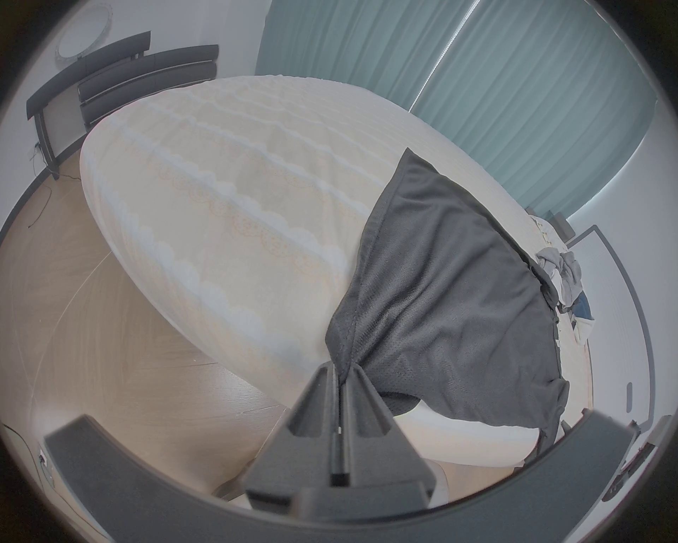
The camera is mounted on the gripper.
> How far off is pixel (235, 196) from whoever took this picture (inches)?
It's about 5.5in away.
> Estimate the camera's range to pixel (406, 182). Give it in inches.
Roughly 9.5in from the viewpoint.
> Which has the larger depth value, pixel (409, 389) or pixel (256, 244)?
My answer is pixel (256, 244).
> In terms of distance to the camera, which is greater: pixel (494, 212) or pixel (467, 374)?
Probably pixel (494, 212).
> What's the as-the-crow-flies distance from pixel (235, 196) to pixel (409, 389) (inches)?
approx 8.0in
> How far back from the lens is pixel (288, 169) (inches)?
It's about 7.0in away.
